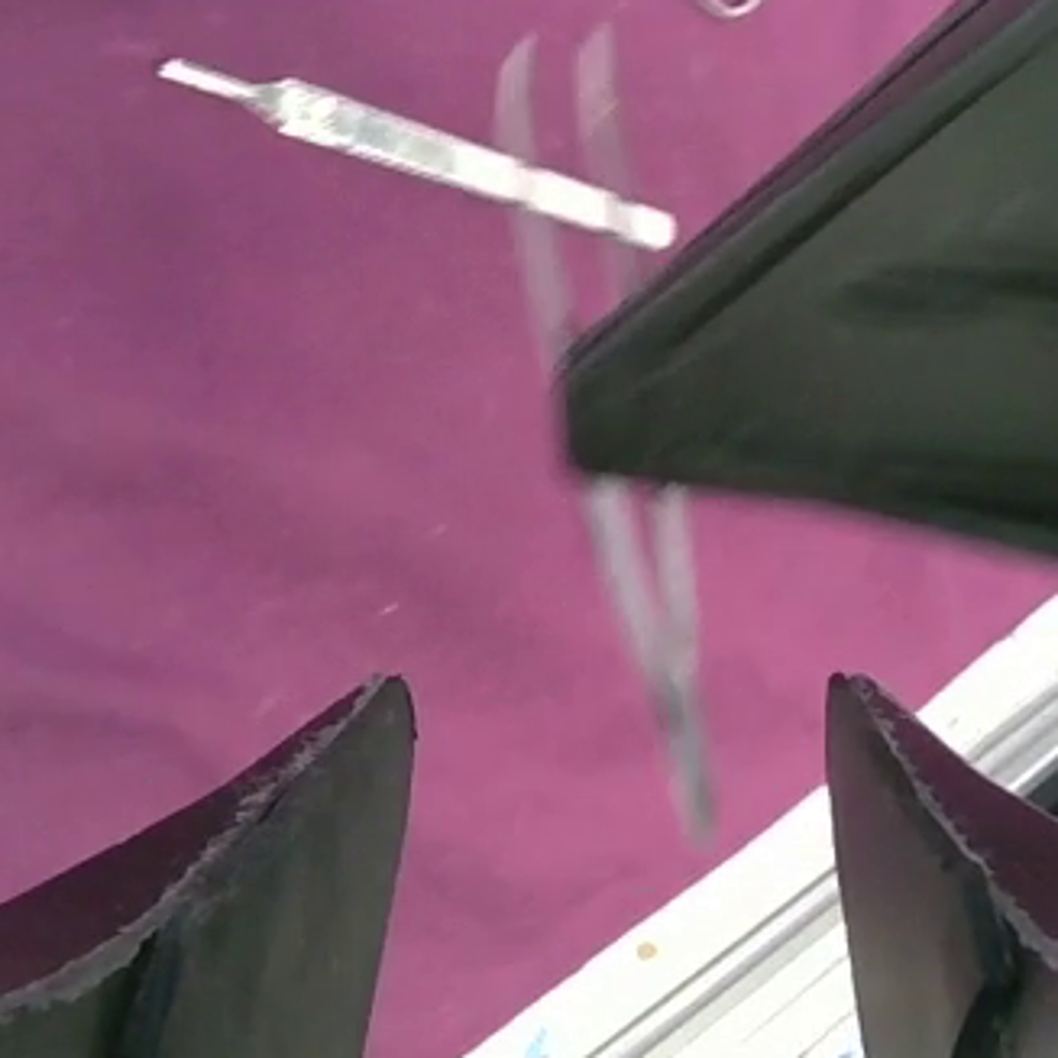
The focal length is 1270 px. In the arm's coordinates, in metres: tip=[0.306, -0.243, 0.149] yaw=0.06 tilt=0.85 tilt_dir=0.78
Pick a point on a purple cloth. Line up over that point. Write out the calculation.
Purple cloth: at (92, 422)
Spot straight below the gripper: (192, 440)
Offset right in the picture ~ -0.018 m
Offset up in the picture ~ 0.007 m
Picture right, in the arm's axes = (cos(yaw), sin(yaw)) = (cos(0.06), sin(0.06)) = (0.998, 0.060)
Picture up, in the arm's axes = (-sin(yaw), cos(yaw)) = (-0.060, 0.998)
Move = offset right * picture right + offset up * picture up = -0.018 * (0.998, 0.060) + 0.007 * (-0.060, 0.998) = (-0.018, 0.006) m
New position = tip + move = (0.306, -0.243) + (-0.018, 0.006) = (0.288, -0.237) m
Distance to move = sqrt((-0.018)**2 + 0.006**2) = 0.019 m
Lined up before the move (within 0.02 m)? 0.019 < 0.02, so yes
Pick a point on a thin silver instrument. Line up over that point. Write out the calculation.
Thin silver instrument: at (321, 118)
Spot straight below the gripper: (192, 440)
Offset right in the picture ~ 0.033 m
Offset up in the picture ~ 0.059 m
Picture right, in the arm's axes = (cos(yaw), sin(yaw)) = (cos(0.06), sin(0.06)) = (0.998, 0.060)
Picture up, in the arm's axes = (-sin(yaw), cos(yaw)) = (-0.060, 0.998)
Move = offset right * picture right + offset up * picture up = 0.033 * (0.998, 0.060) + 0.059 * (-0.060, 0.998) = (0.029, 0.061) m
New position = tip + move = (0.306, -0.243) + (0.029, 0.061) = (0.335, -0.182) m
Distance to move = sqrt(0.029**2 + 0.061**2) = 0.068 m
Lined up before the move (within 0.02 m)? 0.068 >= 0.02, so no
